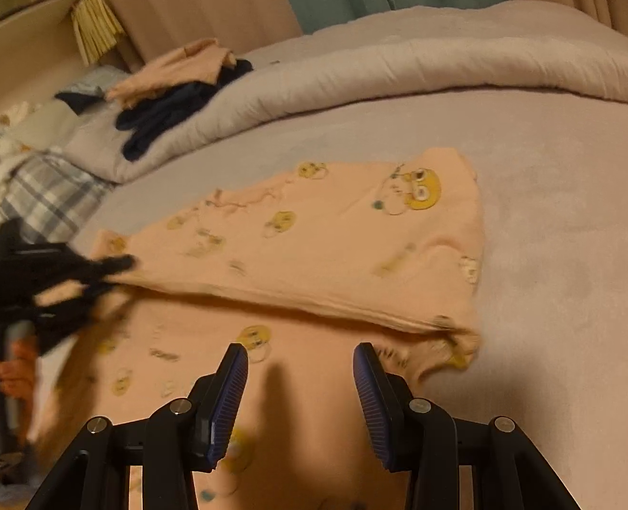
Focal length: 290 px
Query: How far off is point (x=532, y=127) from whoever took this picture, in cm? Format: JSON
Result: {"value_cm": 19.2}
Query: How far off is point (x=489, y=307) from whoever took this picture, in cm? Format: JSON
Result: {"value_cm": 11.4}
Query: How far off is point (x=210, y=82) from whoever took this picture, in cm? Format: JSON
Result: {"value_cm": 44.7}
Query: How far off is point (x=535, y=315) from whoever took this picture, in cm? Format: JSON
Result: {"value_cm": 10.1}
